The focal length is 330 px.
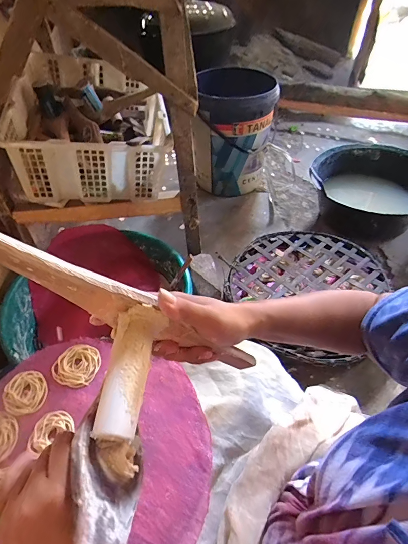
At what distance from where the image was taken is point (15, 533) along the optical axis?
218mm

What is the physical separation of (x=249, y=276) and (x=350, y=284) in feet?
0.918

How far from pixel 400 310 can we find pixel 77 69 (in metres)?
1.075

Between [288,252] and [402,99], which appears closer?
[288,252]

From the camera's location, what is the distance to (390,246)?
114.8 cm

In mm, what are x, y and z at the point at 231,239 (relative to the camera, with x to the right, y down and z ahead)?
(95, -113, 1145)

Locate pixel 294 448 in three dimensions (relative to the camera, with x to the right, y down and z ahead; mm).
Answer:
(147, 284, 529)

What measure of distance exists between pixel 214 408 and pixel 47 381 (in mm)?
294

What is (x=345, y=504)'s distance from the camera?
284 millimetres

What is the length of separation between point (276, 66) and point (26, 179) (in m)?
2.053

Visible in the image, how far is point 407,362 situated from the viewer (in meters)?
0.328

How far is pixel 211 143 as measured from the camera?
118.3 centimetres

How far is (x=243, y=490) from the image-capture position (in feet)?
1.634

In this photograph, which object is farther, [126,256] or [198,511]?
[126,256]

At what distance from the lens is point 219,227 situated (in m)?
1.189

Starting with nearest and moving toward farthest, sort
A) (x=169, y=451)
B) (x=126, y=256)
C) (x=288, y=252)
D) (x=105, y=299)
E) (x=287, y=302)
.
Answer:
(x=105, y=299) < (x=287, y=302) < (x=169, y=451) < (x=126, y=256) < (x=288, y=252)

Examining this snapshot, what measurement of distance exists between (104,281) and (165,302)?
5.4 cm

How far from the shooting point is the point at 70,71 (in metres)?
0.986

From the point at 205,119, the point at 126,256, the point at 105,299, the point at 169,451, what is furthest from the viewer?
the point at 205,119

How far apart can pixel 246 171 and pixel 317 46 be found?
156.8cm

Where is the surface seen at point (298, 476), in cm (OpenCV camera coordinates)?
(14.3, 30.9, 49.5)

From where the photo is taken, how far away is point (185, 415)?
1.603ft

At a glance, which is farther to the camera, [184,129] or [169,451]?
[184,129]
